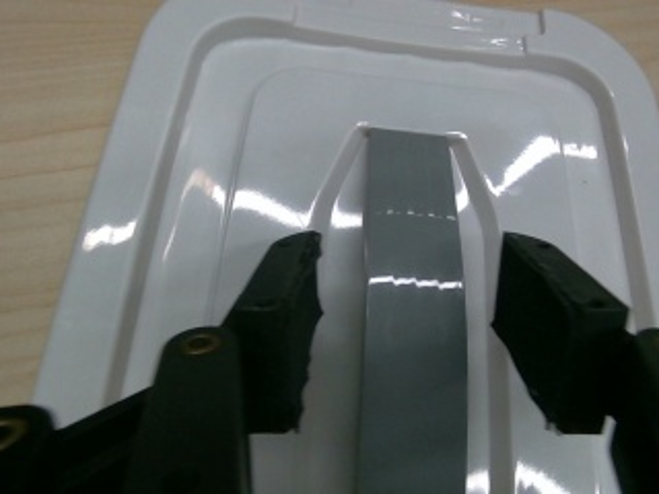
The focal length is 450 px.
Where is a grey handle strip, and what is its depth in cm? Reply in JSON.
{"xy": [412, 206], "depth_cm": 12.5}
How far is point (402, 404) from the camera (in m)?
0.09
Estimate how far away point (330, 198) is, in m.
0.13
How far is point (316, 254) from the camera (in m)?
0.10
